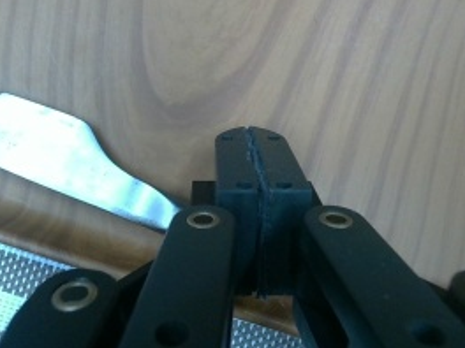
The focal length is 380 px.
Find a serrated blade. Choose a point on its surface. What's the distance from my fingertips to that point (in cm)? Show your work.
Where the fingertips would meet: pixel (254, 182), depth ~ 11.2 cm
Serrated blade: pixel (0, 127), depth ~ 11.0 cm
Ahead = object depth - fingertip depth = 11.0 - 11.2 = -0.2 cm
Right of the fingertips ~ -7.3 cm
Down from the fingertips ~ -1.6 cm
Total distance = sqrt(ahead**2 + right**2 + down**2) = sqrt((-0.2)**2 + (-7.3)**2 + (-1.6)**2) = 7.5 cm
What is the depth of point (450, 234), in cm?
11.2
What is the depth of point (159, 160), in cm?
11.1
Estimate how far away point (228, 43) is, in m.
0.113
